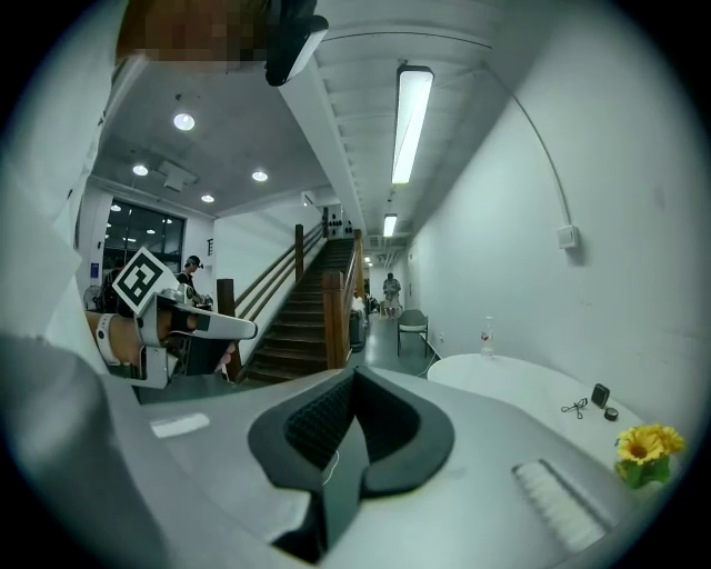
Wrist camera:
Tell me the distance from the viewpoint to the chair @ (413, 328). 2.58 meters
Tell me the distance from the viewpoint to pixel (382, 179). 2.06 meters
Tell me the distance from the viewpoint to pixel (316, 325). 2.58 meters
